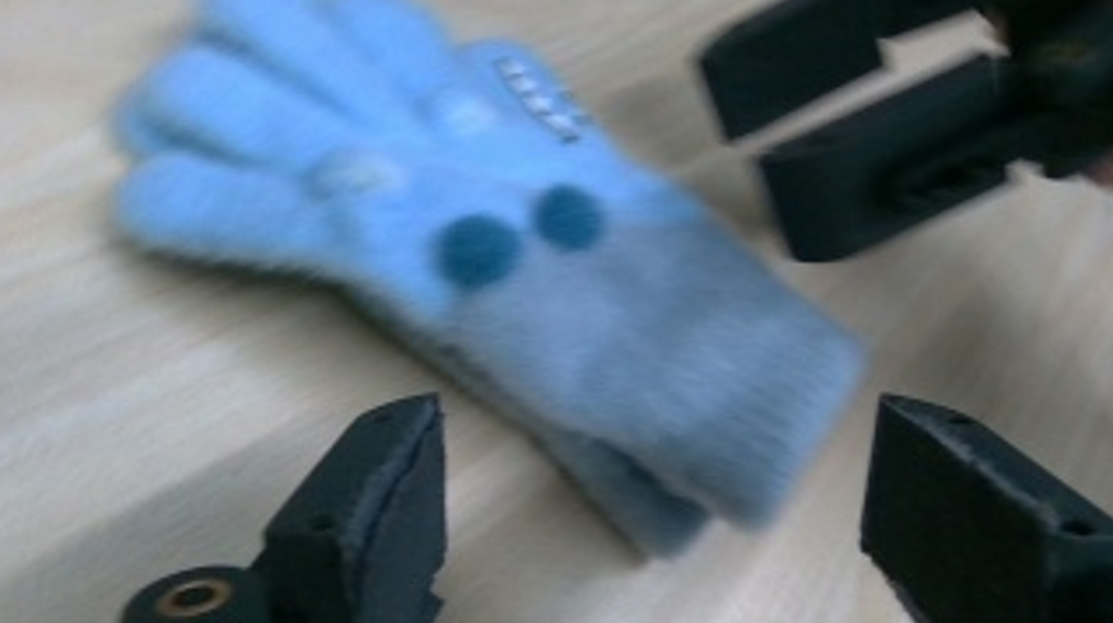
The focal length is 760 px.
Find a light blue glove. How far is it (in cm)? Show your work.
Position in the image: (551, 313)
Edge pixels: (173, 52), (817, 441)
Size in pixels = sqrt((817 - 173)^2 + (441 - 52)^2) = 752 px
True size ≈ 12.9 cm
Distance from the camera = focal length * true size / size in pixels = 760 * 12.9 / 752 = 13.0 cm
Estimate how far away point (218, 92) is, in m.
0.13
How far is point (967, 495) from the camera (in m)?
0.08
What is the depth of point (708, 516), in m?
0.14
